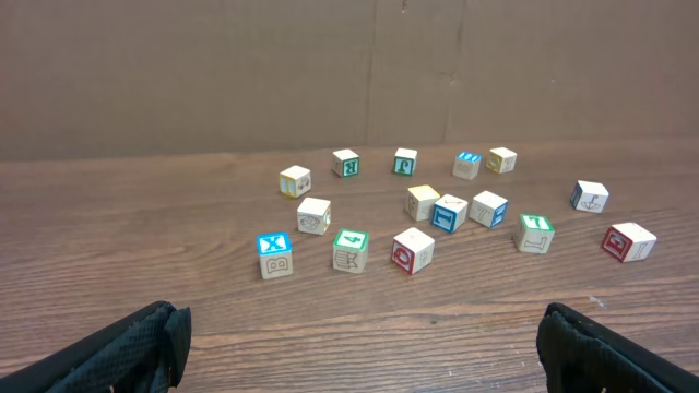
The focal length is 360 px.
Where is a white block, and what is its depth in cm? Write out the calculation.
Location: (314, 209)
Edge pixels: (314, 198), (314, 233)
Span in pixels = 233 − 198 = 35 px
Physical span ≈ 4.0 cm
Depth = focal length × physical span / span in pixels = 360 × 4.0 / 35 = 41.1 cm
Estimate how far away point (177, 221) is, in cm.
42.4
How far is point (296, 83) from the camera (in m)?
0.58
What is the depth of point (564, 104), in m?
0.67
